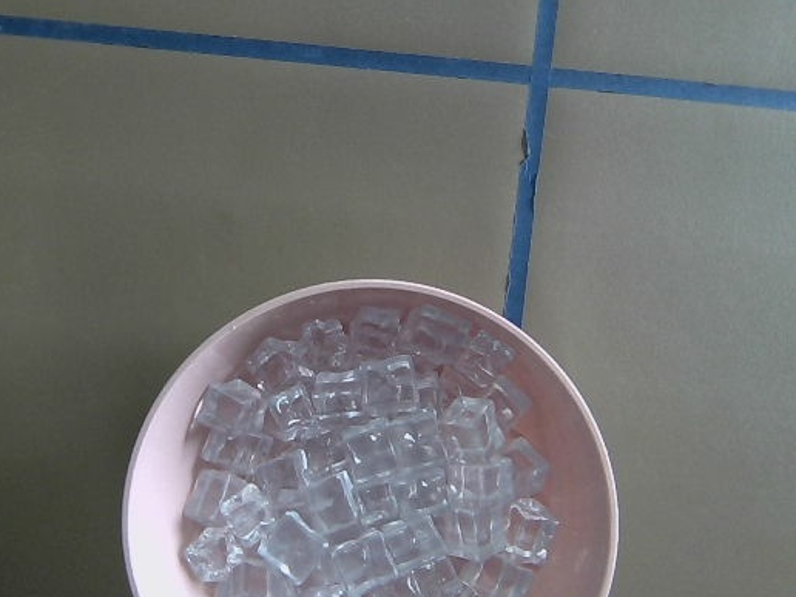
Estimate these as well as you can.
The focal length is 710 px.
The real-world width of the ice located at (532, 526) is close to 23 mm.
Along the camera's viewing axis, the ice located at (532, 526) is 334 mm out.
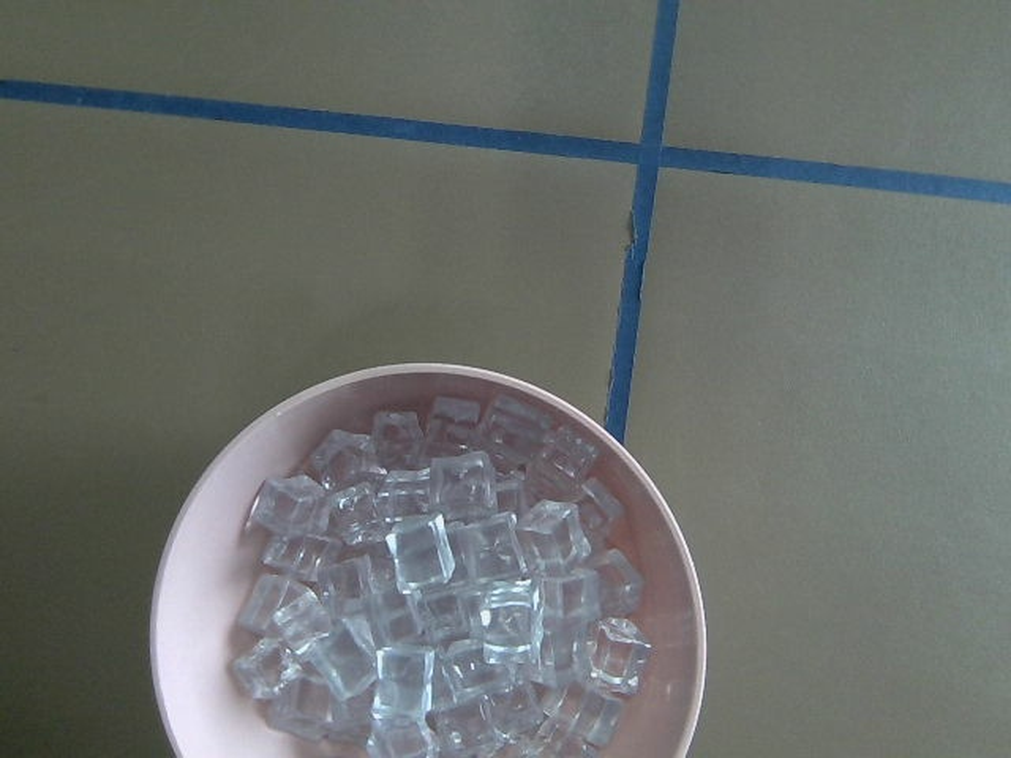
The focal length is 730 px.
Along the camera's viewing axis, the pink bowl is 295 mm out.
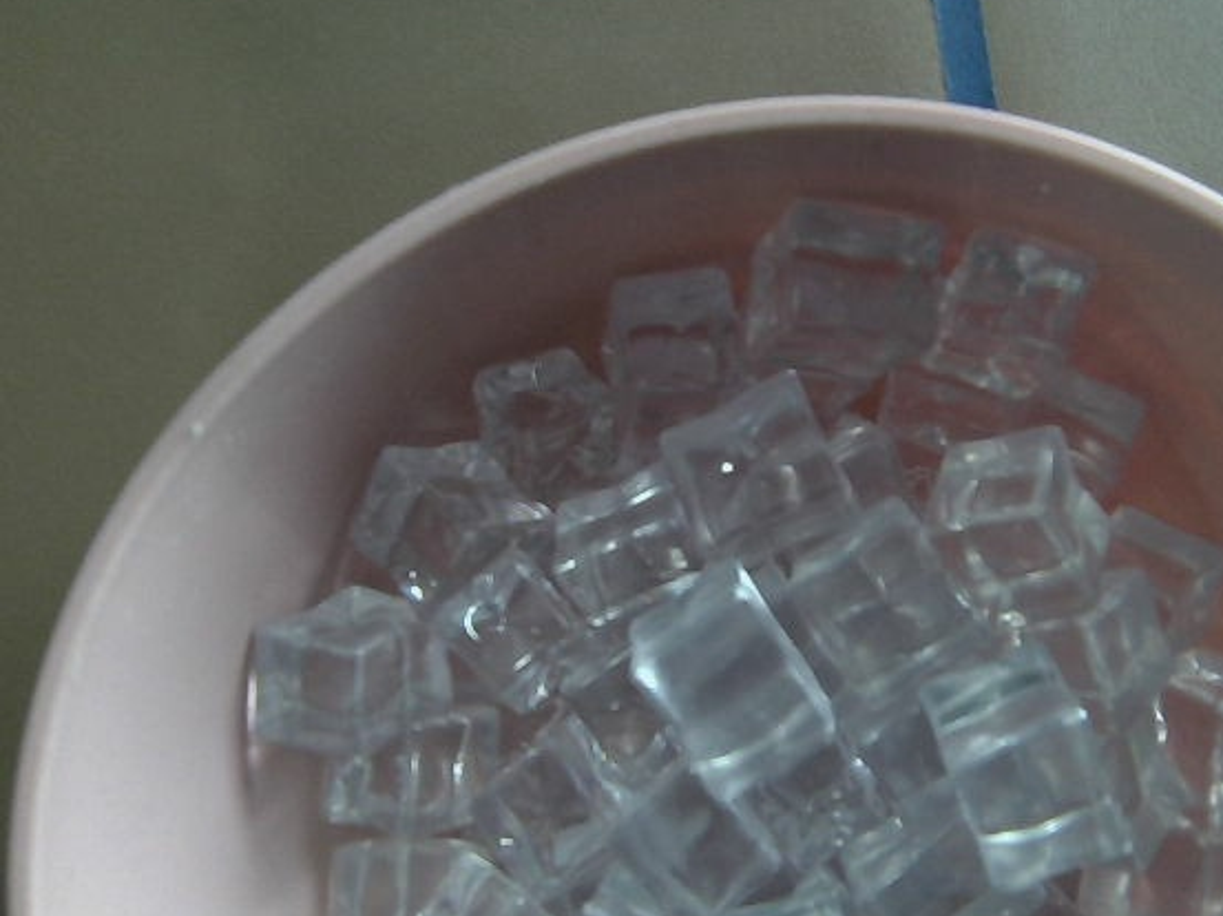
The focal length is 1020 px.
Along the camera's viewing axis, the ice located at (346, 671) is 163 mm out.
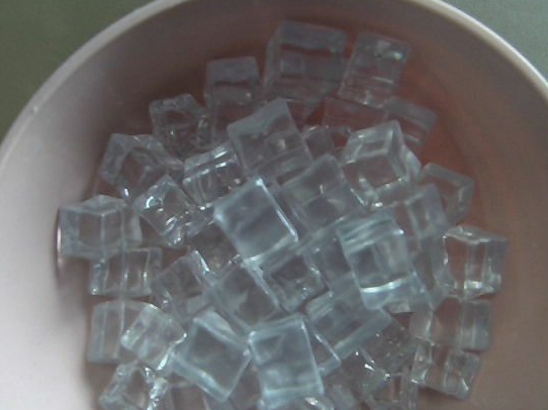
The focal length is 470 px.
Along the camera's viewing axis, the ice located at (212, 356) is 176 mm out.
